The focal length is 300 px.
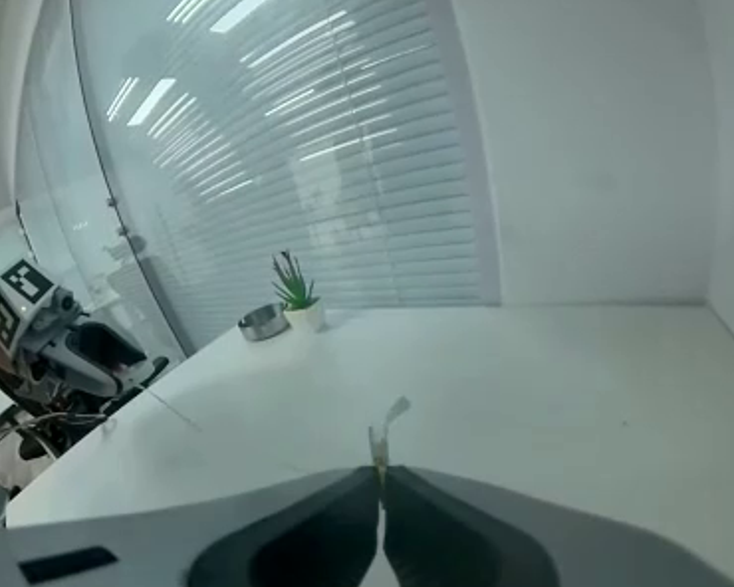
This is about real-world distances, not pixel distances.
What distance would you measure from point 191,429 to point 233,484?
13.7 centimetres

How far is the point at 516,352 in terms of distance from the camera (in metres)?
0.295

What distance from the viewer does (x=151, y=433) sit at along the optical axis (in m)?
0.328

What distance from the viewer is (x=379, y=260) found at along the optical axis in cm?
50.4

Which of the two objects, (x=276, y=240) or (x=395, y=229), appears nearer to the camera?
(x=395, y=229)

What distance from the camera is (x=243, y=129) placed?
1.677 feet

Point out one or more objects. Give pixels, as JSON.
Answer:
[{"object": "tape", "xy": [381, 447]}]

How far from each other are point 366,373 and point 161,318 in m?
0.986

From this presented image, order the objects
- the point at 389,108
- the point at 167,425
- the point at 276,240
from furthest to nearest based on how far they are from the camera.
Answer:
1. the point at 276,240
2. the point at 389,108
3. the point at 167,425

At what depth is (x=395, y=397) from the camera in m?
0.284

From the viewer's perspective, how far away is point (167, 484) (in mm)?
237

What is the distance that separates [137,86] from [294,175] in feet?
1.840

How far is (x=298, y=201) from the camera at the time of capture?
527mm

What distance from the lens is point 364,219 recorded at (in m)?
0.487

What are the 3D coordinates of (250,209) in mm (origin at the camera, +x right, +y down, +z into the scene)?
(-235, -174, 586)

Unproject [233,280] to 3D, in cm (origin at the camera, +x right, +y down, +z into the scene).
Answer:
(-33.1, -3.6, 71.0)

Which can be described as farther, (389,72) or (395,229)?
(395,229)

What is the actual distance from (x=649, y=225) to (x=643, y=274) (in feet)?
0.205
